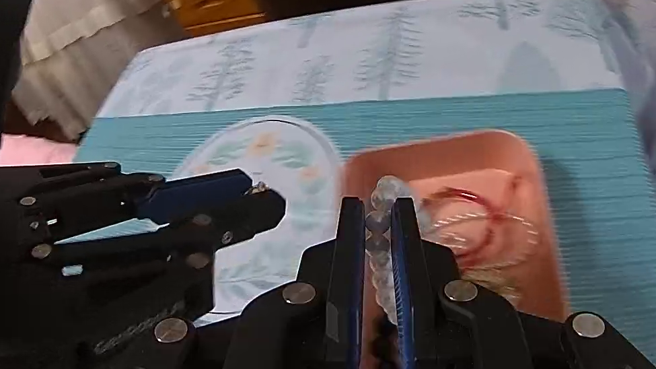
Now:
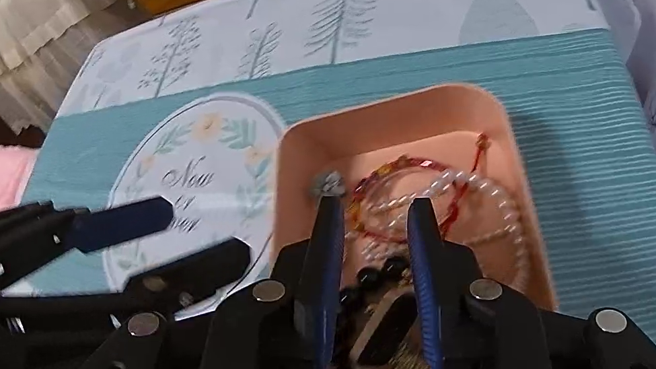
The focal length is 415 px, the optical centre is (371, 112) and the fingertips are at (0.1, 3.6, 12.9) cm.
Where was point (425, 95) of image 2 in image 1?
[468, 138]
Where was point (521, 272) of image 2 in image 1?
[543, 291]
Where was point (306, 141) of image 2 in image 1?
[363, 168]
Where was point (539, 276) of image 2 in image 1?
[557, 294]
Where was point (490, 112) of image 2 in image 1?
[523, 156]
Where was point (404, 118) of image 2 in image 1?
[449, 155]
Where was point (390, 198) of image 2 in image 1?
[434, 221]
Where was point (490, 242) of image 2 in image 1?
[520, 265]
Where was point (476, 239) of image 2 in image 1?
[509, 262]
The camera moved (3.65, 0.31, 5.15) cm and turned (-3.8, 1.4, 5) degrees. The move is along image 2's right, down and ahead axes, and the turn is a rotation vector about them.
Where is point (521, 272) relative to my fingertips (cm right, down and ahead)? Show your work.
Match in image 1: (543, 291)
Lens distortion: too large to triangulate
Depth ~ 21.8 cm
Right of the camera ~ 8.7 cm
Down from the camera ~ 9.3 cm
Offset = (right, down, depth) - fingertips = (8.7, 9.3, 21.8) - (0.1, 3.6, 12.9) = (8.6, 5.7, 8.9) cm
Between the fingers? no
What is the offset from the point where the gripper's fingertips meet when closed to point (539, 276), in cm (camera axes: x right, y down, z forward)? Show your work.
Match in image 1: (557, 294)
Lens distortion: too large to triangulate
Depth ~ 20.2 cm
Right of the camera ~ 9.2 cm
Down from the camera ~ 9.0 cm
Offset = (right, down, depth) - fingertips = (9.2, 9.0, 20.2) - (0.1, 3.6, 12.9) = (9.1, 5.4, 7.3) cm
Between the fingers? no
